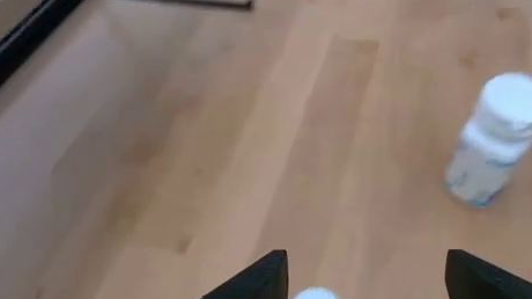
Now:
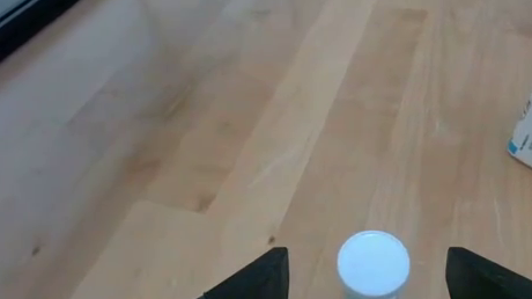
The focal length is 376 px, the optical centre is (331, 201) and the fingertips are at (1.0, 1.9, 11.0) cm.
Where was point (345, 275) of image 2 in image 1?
out of view
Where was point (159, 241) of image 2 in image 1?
[146, 282]
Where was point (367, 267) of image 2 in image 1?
out of view
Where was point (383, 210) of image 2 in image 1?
[338, 244]
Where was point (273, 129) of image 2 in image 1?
[240, 171]
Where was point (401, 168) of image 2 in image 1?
[354, 205]
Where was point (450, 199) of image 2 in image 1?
[395, 232]
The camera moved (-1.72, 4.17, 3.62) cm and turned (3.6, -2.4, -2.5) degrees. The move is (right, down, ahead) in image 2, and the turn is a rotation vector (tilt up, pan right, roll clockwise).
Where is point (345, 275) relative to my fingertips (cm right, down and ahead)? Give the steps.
Match in image 1: out of view, so can't triangulate
Depth ≈ 13.3 cm
Right of the camera = (x − centre x) × depth ÷ focal length = (345 − 331) × 13.3 ÷ 376 = 0.5 cm
Down from the camera = (y − centre y) × depth ÷ focal length = (275 − 201) × 13.3 ÷ 376 = 2.6 cm
Offset = (right, down, depth) − fingertips = (0.5, 2.6, 13.3) − (1.0, 1.9, 11.0) = (-0.5, 0.7, 2.3) cm
If I closed now, would that point be between the fingertips? no
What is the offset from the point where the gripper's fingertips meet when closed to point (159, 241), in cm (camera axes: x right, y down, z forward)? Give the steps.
Match in image 1: (146, 282)
Lens distortion: small
With the camera's turn undone = (146, 282) rotated by (-3.6, 2.4, 2.5) degrees = (159, 297)
Shift in y = 297 − 241 = 56 px
Pixels from centre = 297 − 201 = 96 px
Depth = (focal length × move down − pixels from centre × move ahead) ÷ shift = (376 × 4.17 − 96 × 3.62) ÷ 56 = (1567.92 − 347.52) ÷ 56 = 1220.4 ÷ 56 = 21.8 cm
Right of the camera = (x − centre x) × depth ÷ focal length = (159 − 331) × 21.8 ÷ 376 = -10.0 cm
Down from the camera = (y − centre y) × depth ÷ focal length = (241 − 201) × 21.8 ÷ 376 = 2.3 cm
Offset = (right, down, depth) − fingertips = (-10.0, 2.3, 21.8) − (1.0, 1.9, 11.0) = (-11.0, 0.4, 10.8) cm
If I closed now, would that point be between the fingertips? no
